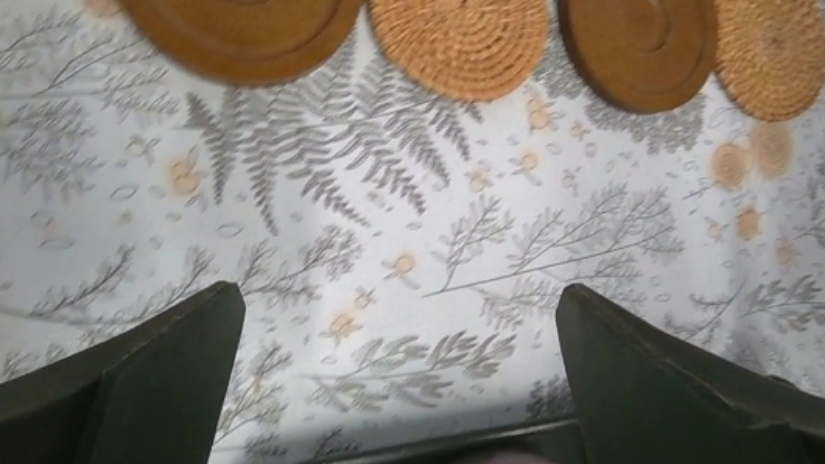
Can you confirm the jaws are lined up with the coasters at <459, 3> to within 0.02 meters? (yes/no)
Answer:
No
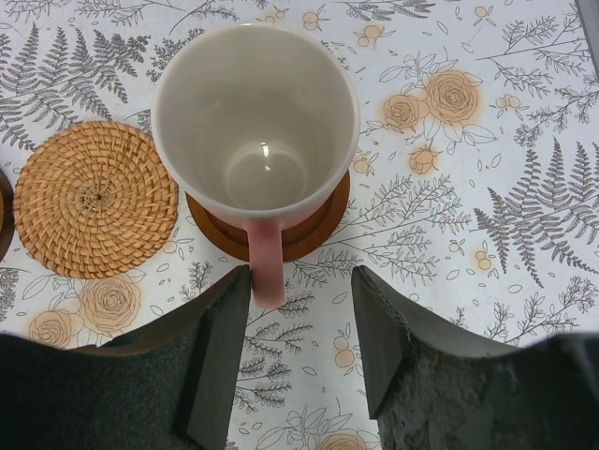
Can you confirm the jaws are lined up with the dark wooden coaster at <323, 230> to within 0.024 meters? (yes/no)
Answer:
No
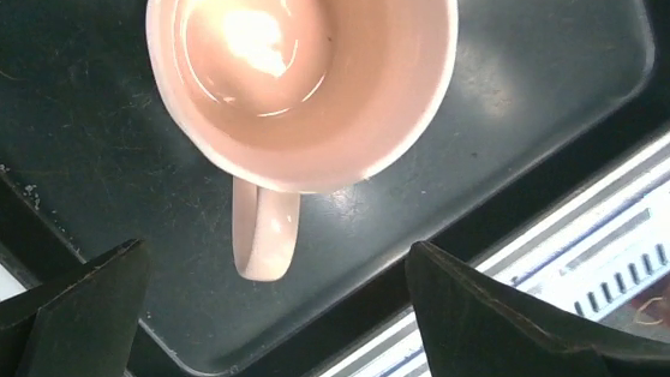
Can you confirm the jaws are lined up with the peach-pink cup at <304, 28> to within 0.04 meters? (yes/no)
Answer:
Yes
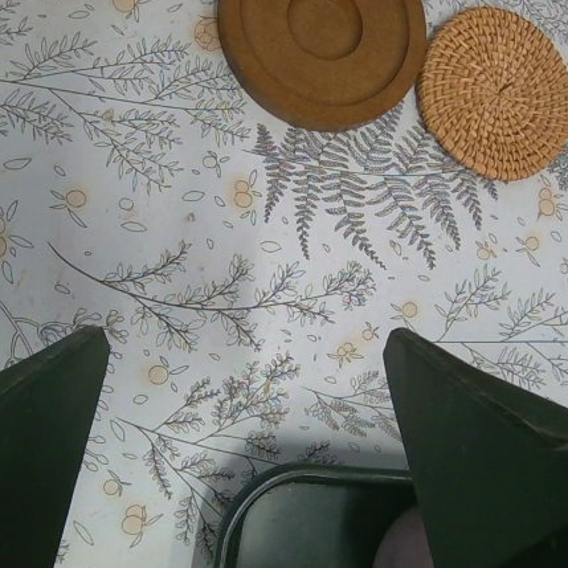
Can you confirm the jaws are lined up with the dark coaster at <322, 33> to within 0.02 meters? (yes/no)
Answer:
No
